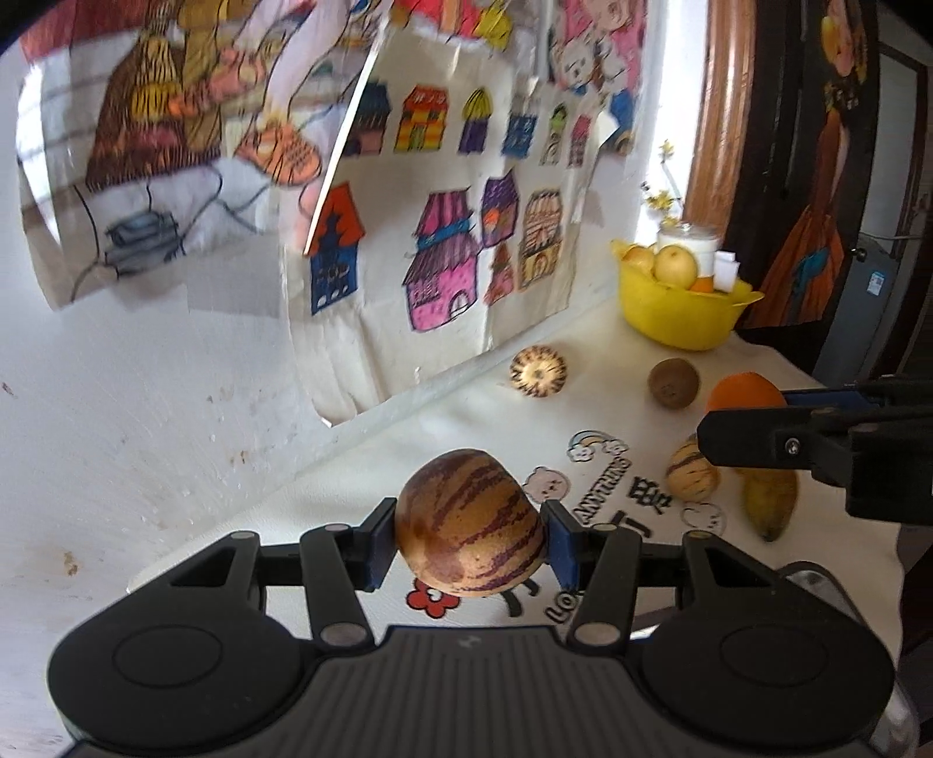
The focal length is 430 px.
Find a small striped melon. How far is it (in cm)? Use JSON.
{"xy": [538, 372], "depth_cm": 39.3}
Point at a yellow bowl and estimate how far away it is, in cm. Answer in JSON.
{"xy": [677, 312], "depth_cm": 47.5}
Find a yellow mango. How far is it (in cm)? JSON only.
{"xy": [770, 502], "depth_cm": 27.3}
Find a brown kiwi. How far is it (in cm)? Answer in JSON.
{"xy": [672, 382], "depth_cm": 39.7}
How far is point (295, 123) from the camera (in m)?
0.18
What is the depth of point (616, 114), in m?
0.42
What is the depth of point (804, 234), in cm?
76.9
